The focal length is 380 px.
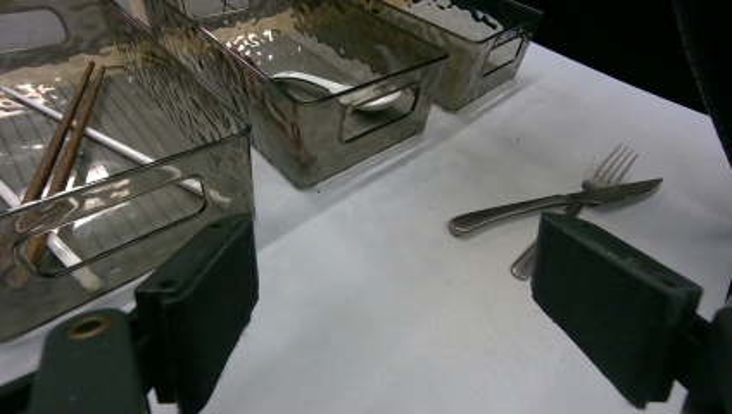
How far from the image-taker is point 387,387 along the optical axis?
0.196 metres

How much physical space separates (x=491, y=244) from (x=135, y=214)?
247 millimetres

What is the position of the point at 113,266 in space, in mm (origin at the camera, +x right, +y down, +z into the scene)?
(-135, 32, 199)

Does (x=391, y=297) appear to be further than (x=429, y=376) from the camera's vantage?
Yes

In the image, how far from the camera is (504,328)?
0.228 m

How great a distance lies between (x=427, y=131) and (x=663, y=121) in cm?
30.9

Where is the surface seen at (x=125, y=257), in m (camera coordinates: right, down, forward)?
(-0.129, 0.028, 0.201)

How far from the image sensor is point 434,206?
0.294 m

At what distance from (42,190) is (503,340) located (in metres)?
0.306

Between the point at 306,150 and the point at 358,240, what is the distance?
7.2 cm

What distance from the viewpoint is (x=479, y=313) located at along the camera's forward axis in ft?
0.764

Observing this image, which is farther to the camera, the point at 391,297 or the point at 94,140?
the point at 94,140

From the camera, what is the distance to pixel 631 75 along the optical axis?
2.015ft

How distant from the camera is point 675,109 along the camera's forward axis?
0.475 m

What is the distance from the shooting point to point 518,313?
0.237 m

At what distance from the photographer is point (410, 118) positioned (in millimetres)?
325

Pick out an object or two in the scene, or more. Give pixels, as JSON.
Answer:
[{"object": "steel knife", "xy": [544, 206]}]

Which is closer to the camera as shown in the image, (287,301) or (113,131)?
(287,301)
